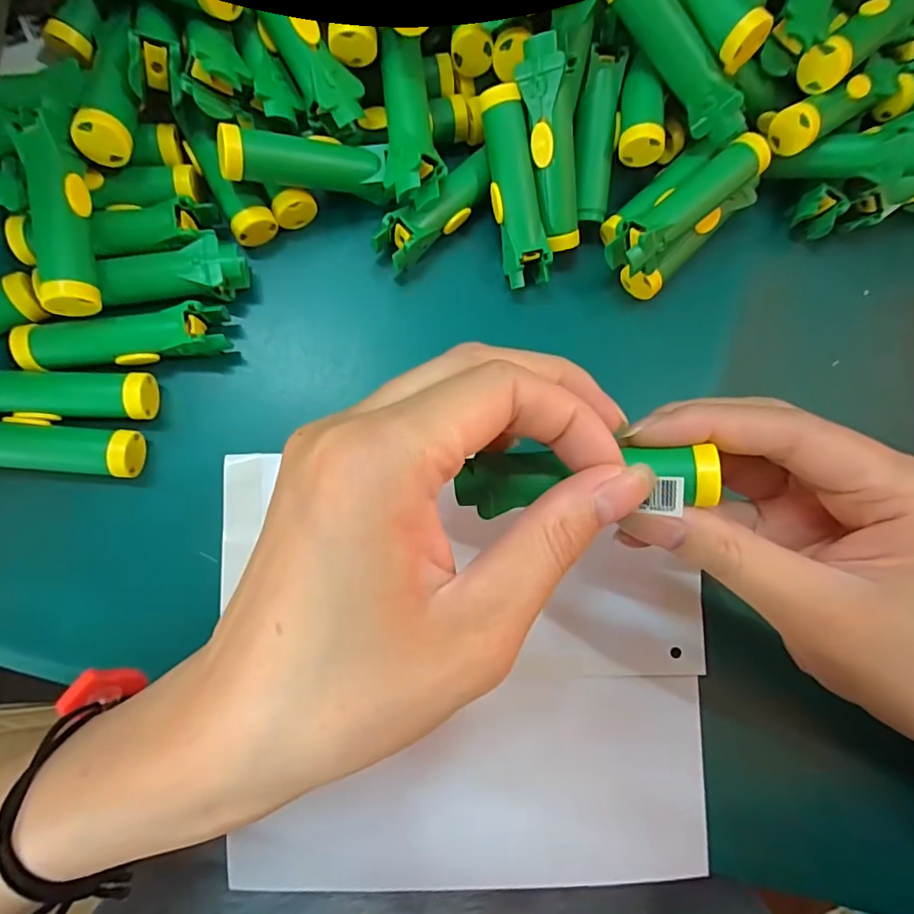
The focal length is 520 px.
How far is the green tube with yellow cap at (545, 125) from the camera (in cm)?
22.8
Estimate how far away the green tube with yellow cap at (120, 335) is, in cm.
22.3
